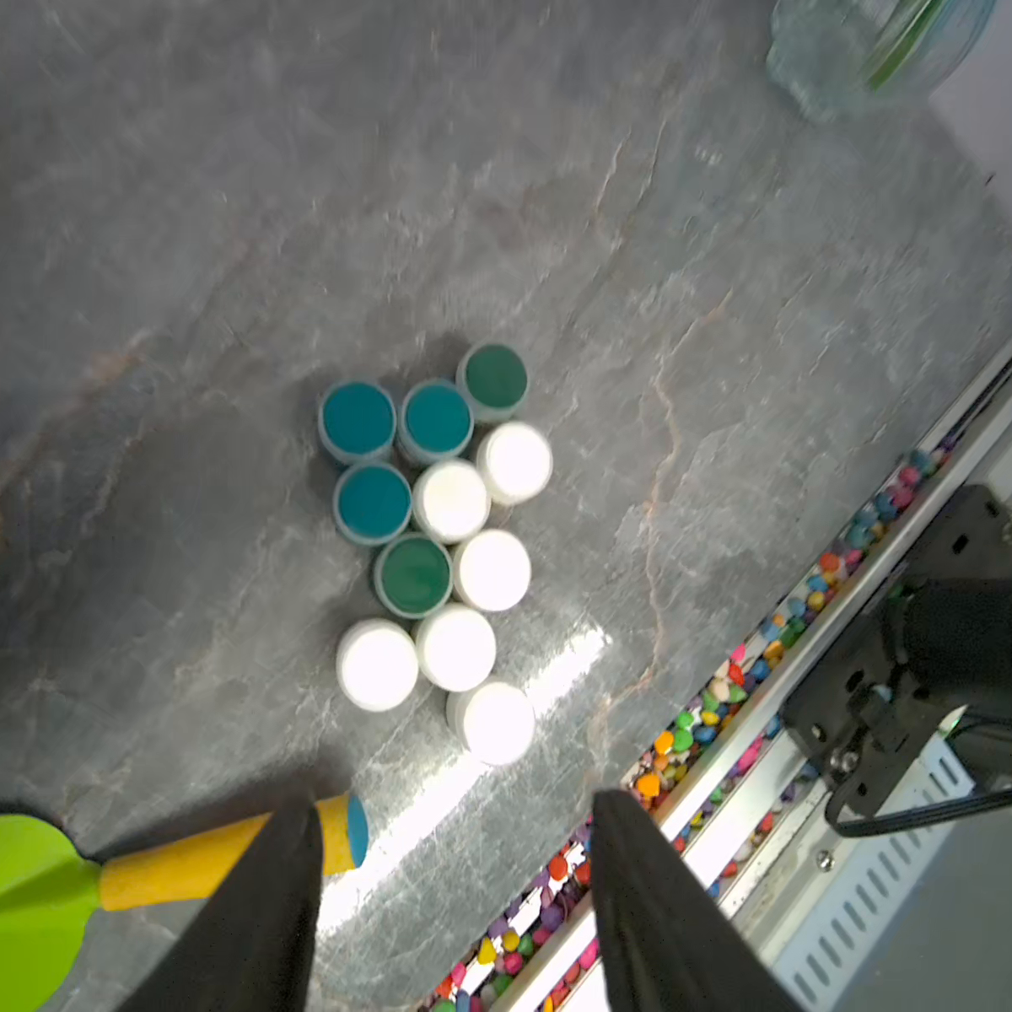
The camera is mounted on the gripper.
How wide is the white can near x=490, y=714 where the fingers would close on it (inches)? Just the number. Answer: 1.3
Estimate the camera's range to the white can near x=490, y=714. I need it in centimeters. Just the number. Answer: 23.9
